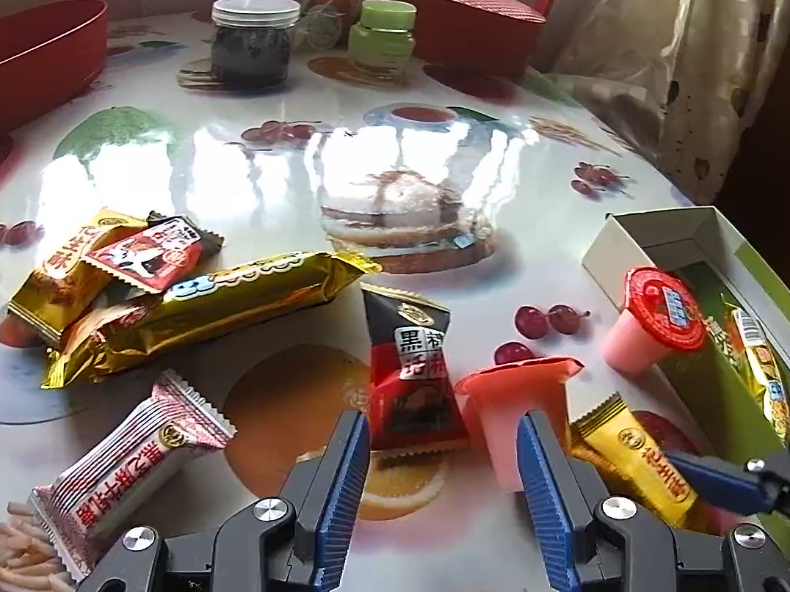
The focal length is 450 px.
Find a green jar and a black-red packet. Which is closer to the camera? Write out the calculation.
Green jar: pixel (379, 39), depth ≈ 33.6 cm
Black-red packet: pixel (412, 397), depth ≈ 15.2 cm
Depths: 15.2 < 33.6
Answer: black-red packet
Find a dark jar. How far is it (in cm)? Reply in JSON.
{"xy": [252, 26], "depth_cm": 26.1}
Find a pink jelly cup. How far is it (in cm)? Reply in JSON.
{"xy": [661, 320], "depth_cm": 18.0}
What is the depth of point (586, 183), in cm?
32.9
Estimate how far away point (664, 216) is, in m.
0.270
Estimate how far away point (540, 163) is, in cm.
32.5
